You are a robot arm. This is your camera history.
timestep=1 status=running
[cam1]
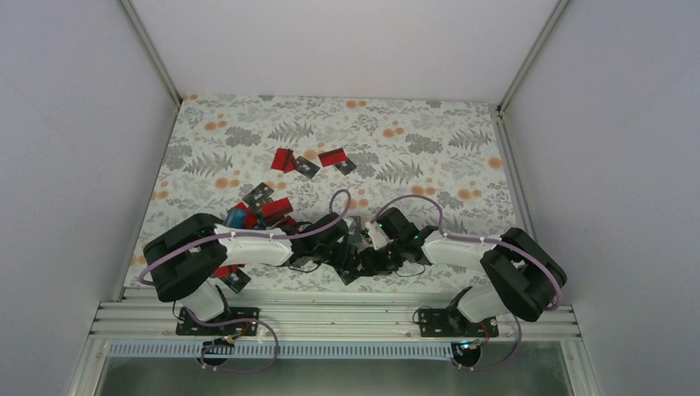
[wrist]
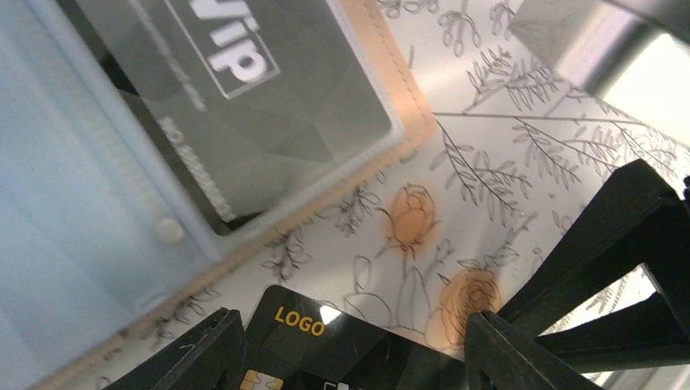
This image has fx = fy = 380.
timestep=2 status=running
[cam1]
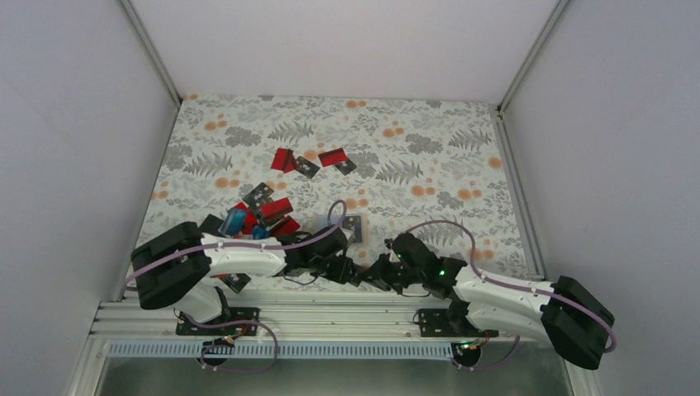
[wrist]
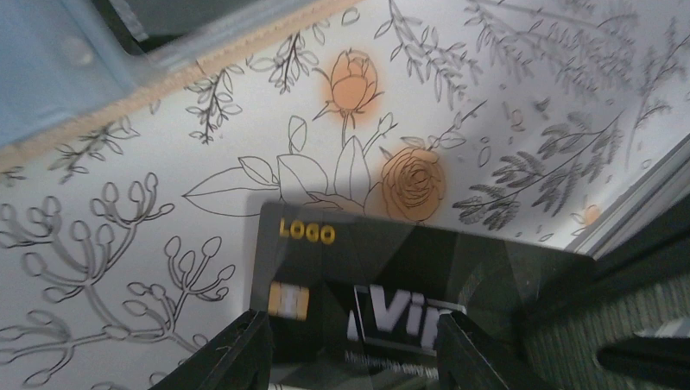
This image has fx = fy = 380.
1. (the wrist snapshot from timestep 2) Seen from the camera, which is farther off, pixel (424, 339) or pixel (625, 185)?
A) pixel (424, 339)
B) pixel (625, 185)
B
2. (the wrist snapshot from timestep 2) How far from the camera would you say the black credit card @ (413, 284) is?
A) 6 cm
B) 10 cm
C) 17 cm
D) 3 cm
B
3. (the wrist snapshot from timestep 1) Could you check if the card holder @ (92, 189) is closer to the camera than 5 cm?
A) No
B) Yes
A
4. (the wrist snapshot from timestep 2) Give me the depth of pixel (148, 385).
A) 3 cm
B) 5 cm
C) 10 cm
C
